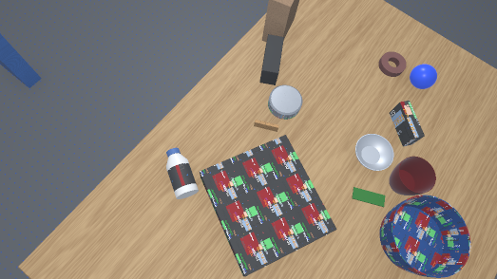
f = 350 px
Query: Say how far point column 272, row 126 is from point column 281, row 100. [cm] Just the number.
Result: 7
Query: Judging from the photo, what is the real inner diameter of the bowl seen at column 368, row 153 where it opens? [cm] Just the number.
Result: 9
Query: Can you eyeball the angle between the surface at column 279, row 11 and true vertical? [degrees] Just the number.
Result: 0
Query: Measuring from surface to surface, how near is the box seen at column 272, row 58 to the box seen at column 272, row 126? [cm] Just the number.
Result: 12
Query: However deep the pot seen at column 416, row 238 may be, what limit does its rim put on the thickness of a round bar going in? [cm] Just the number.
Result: 16
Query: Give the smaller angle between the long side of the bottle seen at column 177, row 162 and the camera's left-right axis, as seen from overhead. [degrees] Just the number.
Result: 68
